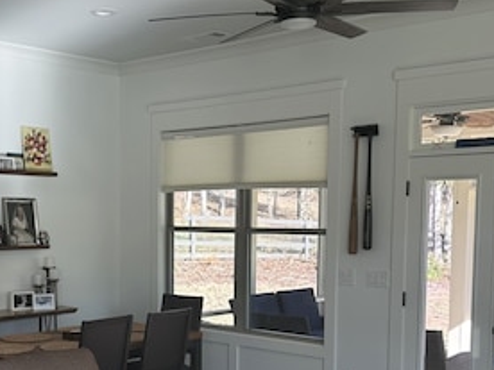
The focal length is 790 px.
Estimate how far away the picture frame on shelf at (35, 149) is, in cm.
655.1
